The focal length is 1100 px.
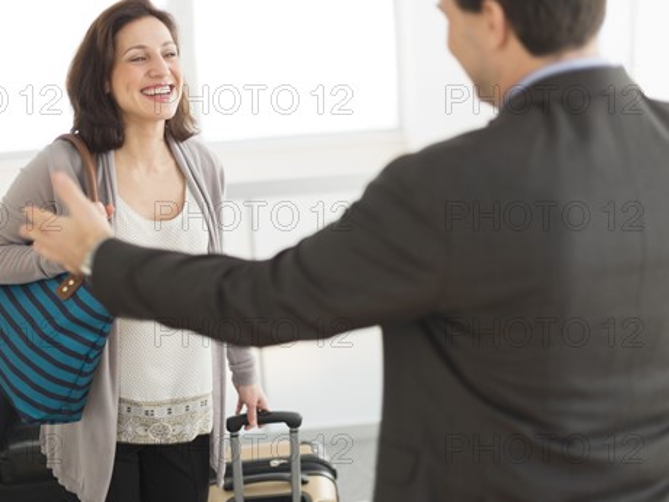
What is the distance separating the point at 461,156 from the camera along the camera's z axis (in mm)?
1205

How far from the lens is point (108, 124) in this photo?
2.27 meters

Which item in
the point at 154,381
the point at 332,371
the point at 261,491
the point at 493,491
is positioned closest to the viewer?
the point at 493,491

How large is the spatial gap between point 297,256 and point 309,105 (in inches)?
151

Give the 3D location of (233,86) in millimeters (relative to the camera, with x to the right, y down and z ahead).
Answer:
(-459, -746, 4971)

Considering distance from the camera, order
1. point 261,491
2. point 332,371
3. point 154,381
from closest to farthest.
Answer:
point 154,381, point 261,491, point 332,371

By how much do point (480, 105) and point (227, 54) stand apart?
4.34 feet

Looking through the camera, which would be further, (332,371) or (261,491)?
(332,371)

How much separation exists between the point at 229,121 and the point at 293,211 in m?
0.75

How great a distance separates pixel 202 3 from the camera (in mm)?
4913

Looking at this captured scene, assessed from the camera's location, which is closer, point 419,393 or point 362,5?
point 419,393

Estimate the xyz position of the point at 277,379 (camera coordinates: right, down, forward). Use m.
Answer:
(-0.23, 0.52, 4.45)

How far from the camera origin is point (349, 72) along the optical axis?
515 cm

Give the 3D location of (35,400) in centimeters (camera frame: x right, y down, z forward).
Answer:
(-59, 29, 214)

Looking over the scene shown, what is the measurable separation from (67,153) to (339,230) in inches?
42.9

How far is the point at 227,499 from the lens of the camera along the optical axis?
2.93 meters

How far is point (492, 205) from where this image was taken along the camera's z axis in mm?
1200

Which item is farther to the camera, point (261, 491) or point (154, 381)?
point (261, 491)

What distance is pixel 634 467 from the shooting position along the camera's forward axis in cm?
132

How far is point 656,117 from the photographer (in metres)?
1.31

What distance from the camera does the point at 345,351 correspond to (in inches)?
177

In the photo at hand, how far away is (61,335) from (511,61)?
1.16 metres

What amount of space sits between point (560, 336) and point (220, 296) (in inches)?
15.7
